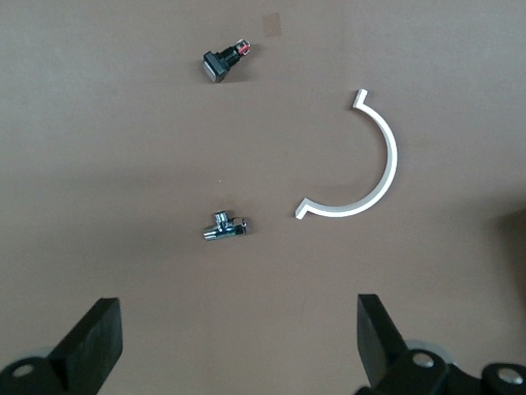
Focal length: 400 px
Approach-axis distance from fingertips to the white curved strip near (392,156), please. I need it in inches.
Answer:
14.6 inches
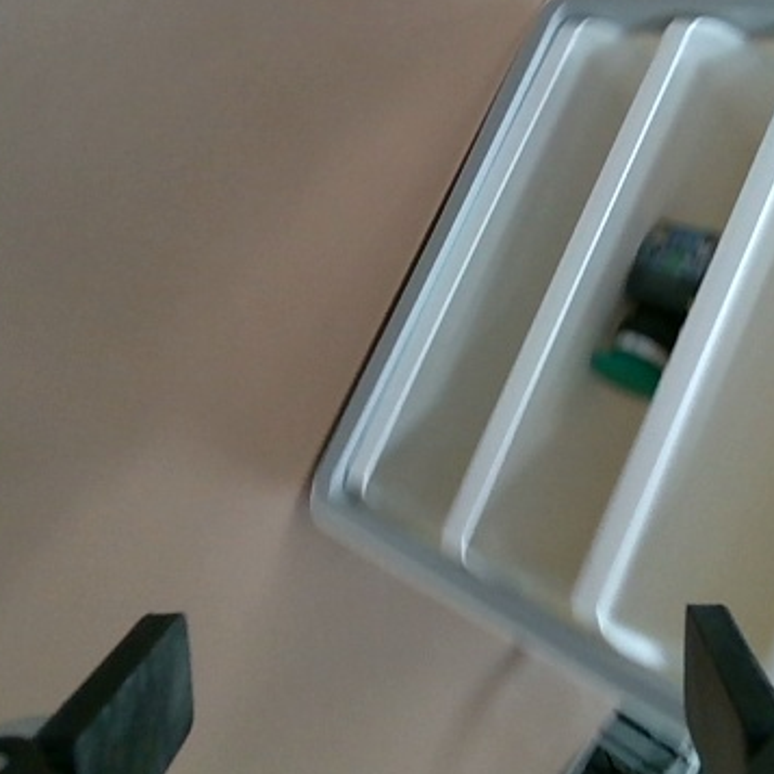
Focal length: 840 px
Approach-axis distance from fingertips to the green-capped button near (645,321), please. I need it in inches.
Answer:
8.5 inches
